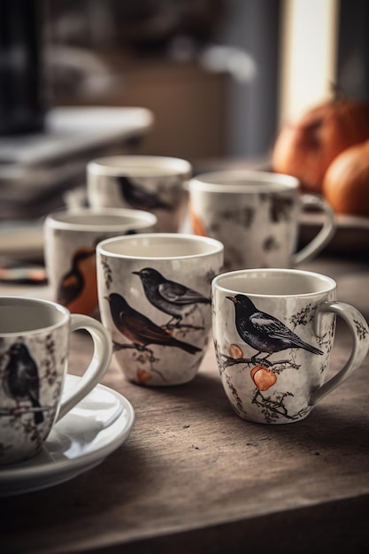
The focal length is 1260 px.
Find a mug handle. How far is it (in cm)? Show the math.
Pixel: (94, 364)
Edges: (57, 420), (98, 321)
Size in the image = sqrt((98 - 57)**2 + (420 - 321)**2) = 107 px
True size ~ 6.5 cm
Distance = focal length * true size / size in the image = 1260 * 6.5 / 107 = 76.5 cm
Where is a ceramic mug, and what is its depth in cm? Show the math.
Pixel: (158, 303)
Edges: (158, 233), (158, 385)
Size in the image = 385 - 233 = 152 px
True size ~ 10.4 cm
Distance = focal length * true size / size in the image = 1260 * 10.4 / 152 = 86.2 cm
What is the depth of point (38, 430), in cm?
73.0
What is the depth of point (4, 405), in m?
0.713
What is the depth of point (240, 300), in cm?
78.9
